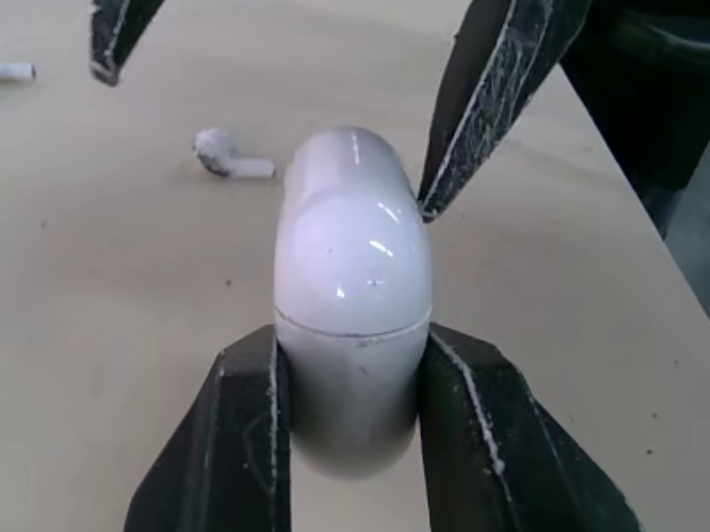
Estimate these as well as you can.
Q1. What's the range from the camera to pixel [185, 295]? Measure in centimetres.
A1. ~19.1 cm

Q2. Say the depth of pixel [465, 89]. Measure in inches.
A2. ~4.4 in

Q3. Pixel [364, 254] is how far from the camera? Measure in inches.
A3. ~3.2 in

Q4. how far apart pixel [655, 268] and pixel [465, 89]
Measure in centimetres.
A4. ~17.4 cm

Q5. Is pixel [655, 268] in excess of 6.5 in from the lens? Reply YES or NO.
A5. YES

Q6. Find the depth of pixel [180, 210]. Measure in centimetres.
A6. ~22.4 cm

